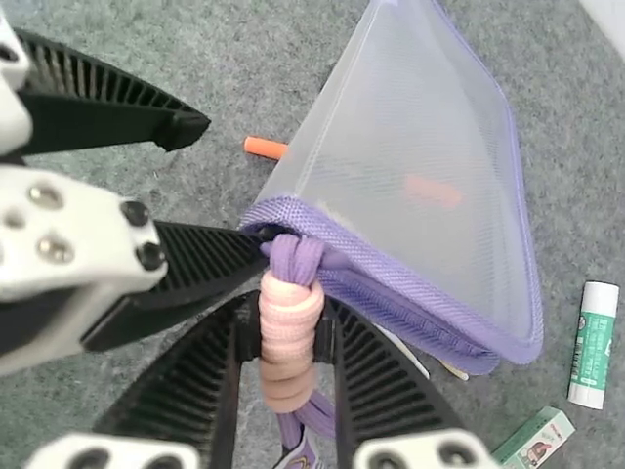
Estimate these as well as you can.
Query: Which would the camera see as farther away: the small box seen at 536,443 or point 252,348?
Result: the small box seen at 536,443
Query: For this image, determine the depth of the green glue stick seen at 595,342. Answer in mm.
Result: about 289 mm
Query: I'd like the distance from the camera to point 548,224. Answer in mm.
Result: about 313 mm
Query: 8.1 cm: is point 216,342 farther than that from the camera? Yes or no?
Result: yes
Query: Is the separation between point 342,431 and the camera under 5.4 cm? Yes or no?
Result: no
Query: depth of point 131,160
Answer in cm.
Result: about 27.0 cm
